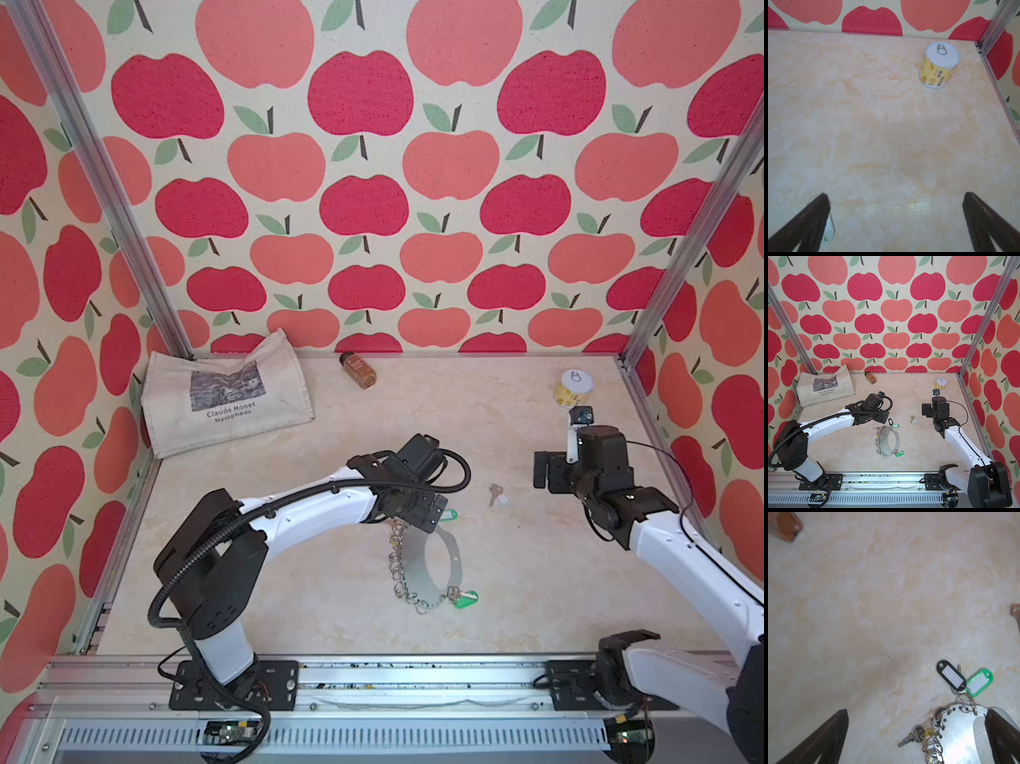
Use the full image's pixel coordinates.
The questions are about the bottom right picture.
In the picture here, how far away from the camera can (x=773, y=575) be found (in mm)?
273

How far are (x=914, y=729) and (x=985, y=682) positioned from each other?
4.67 inches

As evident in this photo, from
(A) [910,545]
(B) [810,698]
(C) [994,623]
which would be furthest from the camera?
(A) [910,545]

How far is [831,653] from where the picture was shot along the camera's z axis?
0.232 m

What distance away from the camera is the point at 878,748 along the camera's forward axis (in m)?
0.198

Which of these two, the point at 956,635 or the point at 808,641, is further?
the point at 808,641

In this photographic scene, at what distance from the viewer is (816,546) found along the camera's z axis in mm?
273

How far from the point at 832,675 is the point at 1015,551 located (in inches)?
14.16

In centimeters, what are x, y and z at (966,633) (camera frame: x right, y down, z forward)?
(11.4, -0.7, 20.6)

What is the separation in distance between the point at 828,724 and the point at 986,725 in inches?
3.83

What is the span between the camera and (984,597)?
0.211 meters

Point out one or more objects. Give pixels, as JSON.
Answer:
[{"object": "keyring", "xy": [957, 732]}]

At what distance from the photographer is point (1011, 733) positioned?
6.3cm

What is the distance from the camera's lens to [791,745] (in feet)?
0.712

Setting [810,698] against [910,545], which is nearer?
[810,698]

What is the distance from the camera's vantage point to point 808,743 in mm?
74

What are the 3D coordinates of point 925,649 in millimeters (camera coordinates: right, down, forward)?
(50, 17, 212)

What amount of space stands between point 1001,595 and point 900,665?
19.6cm
